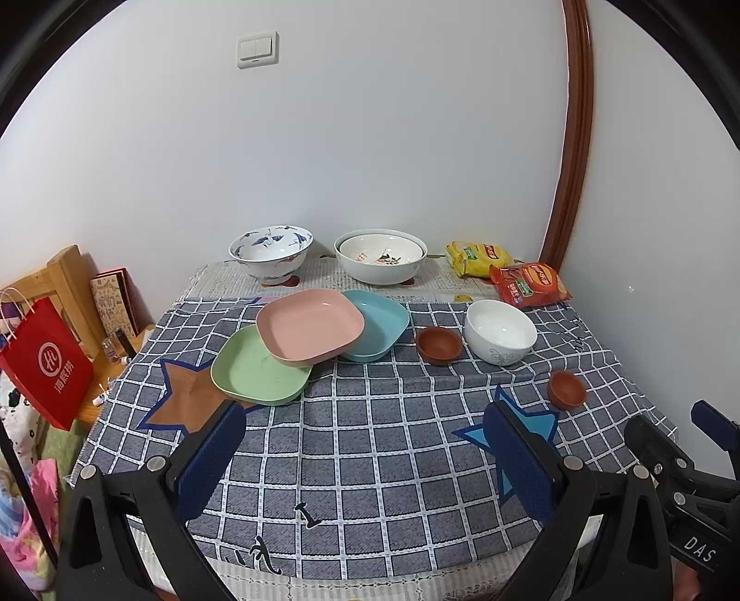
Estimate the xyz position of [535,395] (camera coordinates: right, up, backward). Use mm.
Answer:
(254, -110, -360)

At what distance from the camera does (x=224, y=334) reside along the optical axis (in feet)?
1.38

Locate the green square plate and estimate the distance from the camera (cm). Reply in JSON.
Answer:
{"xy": [259, 370], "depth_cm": 38.9}

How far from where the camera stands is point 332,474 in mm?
276

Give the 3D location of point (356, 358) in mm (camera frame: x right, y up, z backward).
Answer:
(-12, -50, -393)

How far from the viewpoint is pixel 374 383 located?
0.36 m

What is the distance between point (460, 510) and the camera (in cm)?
24.1

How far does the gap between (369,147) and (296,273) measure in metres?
0.33

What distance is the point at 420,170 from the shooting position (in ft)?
1.93

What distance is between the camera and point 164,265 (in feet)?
2.09

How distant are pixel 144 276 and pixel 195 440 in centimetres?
83.5

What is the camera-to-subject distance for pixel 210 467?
0.07m

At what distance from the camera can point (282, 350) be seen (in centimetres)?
38.4

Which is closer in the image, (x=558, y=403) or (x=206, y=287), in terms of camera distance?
(x=558, y=403)

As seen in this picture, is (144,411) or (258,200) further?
(258,200)

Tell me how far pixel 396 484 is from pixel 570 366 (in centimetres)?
35.8

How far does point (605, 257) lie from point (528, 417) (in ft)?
1.73

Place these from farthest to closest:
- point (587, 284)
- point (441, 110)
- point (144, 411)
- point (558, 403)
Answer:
1. point (587, 284)
2. point (441, 110)
3. point (558, 403)
4. point (144, 411)
